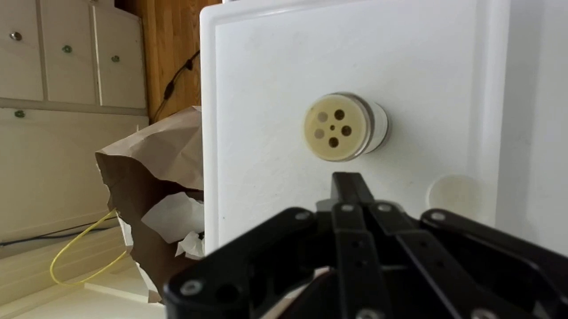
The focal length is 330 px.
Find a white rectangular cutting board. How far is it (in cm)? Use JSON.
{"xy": [407, 52], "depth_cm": 27.1}
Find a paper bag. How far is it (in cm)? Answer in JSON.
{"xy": [151, 164], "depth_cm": 51.5}
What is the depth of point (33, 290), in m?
1.206
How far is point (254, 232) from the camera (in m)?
0.110
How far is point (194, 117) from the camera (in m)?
0.704
